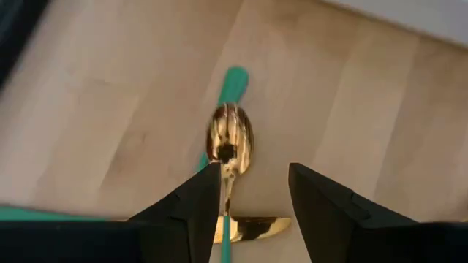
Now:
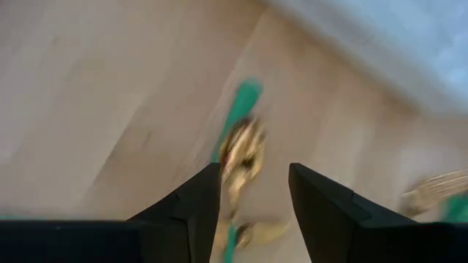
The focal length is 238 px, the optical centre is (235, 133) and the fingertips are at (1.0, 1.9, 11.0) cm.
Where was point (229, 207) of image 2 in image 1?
[224, 200]
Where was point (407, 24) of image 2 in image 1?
out of view
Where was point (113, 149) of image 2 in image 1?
[116, 152]
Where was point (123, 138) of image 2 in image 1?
[123, 142]
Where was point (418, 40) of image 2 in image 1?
out of view
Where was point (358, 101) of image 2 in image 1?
[382, 62]
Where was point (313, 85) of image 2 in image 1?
[316, 56]
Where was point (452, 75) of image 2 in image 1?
out of view
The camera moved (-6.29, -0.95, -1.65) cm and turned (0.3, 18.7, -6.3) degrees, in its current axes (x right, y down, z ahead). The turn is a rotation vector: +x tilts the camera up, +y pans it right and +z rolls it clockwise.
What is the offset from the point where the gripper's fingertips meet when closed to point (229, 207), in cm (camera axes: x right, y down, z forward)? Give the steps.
Match in image 1: (224, 200)
Lens distortion: small
Without the rotation = (224, 200) rotated by (-0.3, -18.7, 6.3) degrees = (134, 200)
Shift in x = 134 - 229 = -95 px
Pixels from centre = 134 - 235 = -101 px
Depth = (focal length · move right - pixels from centre · move ahead) / shift = (238 · (-6.29) - (-101) · (-1.65)) / (-95) = (-1497.02 - 166.65) / (-95) = -1663.67 / (-95) = 17.5 cm
Right of the camera = (x - centre x) · depth / focal length = (229 - 235) · 17.5 / 238 = -0.4 cm
Down from the camera = (y - centre y) · depth / focal length = (207 - 133) · 17.5 / 238 = 5.4 cm
Offset = (right, down, depth) - fingertips = (-0.4, 5.4, 17.5) - (1.0, 1.9, 11.0) = (-1.4, 3.5, 6.5) cm
If I closed now, would that point be between the fingertips? no
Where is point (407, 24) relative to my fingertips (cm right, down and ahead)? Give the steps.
Match in image 1: out of view, so can't triangulate
Depth by eye ≈ 19.4 cm
Right of the camera ≈ 14.2 cm
Down from the camera ≈ -9.1 cm
Offset = (right, down, depth) - fingertips = (14.2, -9.1, 19.4) - (1.0, 1.9, 11.0) = (13.2, -11.0, 8.4) cm
If I closed now, would that point be between the fingertips? no
